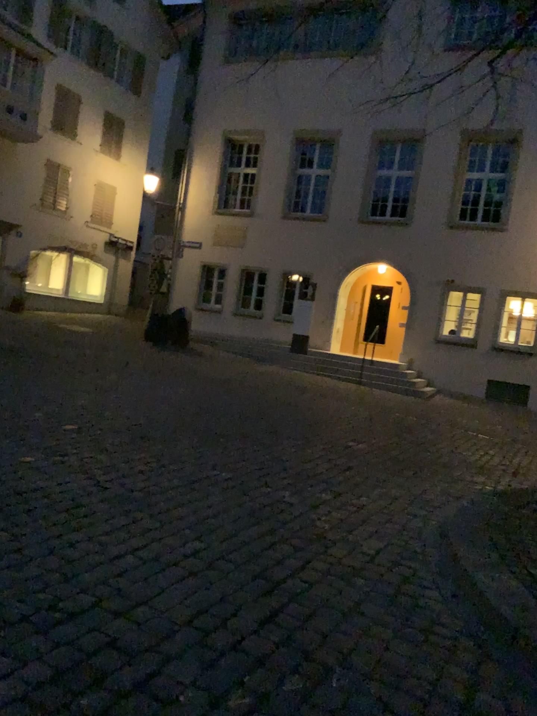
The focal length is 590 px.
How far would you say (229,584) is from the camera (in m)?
2.88

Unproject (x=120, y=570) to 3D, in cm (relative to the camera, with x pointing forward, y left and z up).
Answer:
(283, 70, -105)

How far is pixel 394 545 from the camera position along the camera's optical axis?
3.75m

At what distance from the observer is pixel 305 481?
196 inches

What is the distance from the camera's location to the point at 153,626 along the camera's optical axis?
7.87 ft

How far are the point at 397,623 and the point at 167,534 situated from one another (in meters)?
1.34

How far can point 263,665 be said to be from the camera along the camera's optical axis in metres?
2.27

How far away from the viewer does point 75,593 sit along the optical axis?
8.40 feet

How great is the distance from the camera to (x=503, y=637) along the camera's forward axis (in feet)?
8.80

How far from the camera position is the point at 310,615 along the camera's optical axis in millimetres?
2705

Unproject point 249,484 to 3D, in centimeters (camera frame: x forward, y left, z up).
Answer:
(463, 14, -104)

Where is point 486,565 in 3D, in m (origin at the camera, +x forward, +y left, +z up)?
(3.44, -1.27, -1.24)

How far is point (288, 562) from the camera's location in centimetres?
327

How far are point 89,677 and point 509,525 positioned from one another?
3038mm
